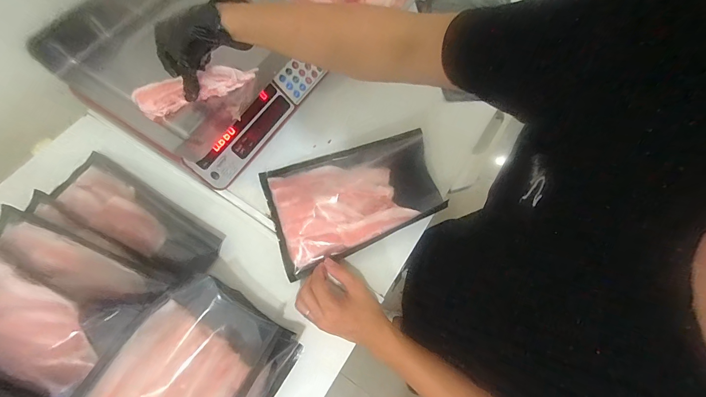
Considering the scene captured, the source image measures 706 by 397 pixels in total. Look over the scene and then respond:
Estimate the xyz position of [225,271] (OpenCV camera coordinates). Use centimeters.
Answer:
(-20.5, 11.8, 54.4)

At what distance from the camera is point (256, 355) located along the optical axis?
0.444 meters

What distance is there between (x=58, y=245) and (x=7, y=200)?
182 mm

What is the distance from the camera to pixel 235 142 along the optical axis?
572 mm

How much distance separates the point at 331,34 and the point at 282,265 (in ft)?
1.155

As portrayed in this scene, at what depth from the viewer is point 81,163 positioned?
595 mm

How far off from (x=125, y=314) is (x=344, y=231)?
12.60 inches

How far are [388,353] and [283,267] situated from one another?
209 mm

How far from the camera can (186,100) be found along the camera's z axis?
0.522 metres

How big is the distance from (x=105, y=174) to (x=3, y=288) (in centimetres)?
21.8

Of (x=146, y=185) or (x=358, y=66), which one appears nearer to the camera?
(x=358, y=66)

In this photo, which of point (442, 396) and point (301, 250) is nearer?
point (442, 396)

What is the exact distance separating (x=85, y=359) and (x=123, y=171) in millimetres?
306

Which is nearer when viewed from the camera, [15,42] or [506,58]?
[506,58]

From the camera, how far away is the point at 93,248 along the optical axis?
475 millimetres

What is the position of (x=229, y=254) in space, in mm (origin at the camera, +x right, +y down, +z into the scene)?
(-203, 92, 554)

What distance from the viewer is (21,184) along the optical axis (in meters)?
0.562

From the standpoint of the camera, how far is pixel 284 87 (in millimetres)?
617

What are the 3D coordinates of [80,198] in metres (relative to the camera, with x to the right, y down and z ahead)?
(-0.434, 0.000, 0.541)

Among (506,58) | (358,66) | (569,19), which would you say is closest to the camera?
(569,19)

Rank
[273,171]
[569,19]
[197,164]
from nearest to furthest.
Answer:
[569,19] → [197,164] → [273,171]

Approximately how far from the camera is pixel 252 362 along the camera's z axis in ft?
1.447

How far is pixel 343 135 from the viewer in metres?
0.646
